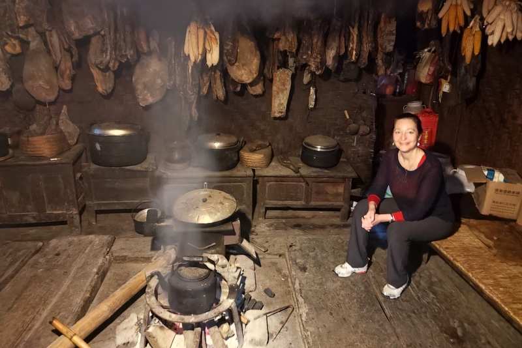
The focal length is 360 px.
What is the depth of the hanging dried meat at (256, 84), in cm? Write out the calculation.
Opposite edges: (260, 74), (260, 95)
Real size ≈ 32.1 cm
Size in pixels = 95 - 74 = 21 px
Depth = focal length · real size / size in pixels = 360 · 32.1 / 21 = 550.3 cm
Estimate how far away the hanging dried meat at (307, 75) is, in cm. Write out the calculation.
Opposite edges: (308, 67), (306, 84)
Real size ≈ 27.2 cm
Size in pixels = √((308 - 306)² + (84 - 67)²) = 17 px
Depth = focal length · real size / size in pixels = 360 · 27.2 / 17 = 576.0 cm
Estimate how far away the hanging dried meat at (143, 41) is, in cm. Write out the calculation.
Opposite edges: (139, 27), (144, 53)
Real size ≈ 38.0 cm
Size in pixels = √((144 - 139)² + (53 - 27)²) = 26 px
Depth = focal length · real size / size in pixels = 360 · 38.0 / 26 = 526.2 cm
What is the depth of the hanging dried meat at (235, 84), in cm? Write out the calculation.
Opposite edges: (226, 76), (242, 87)
Real size ≈ 29.2 cm
Size in pixels = √((242 - 226)² + (87 - 76)²) = 19 px
Depth = focal length · real size / size in pixels = 360 · 29.2 / 19 = 553.3 cm
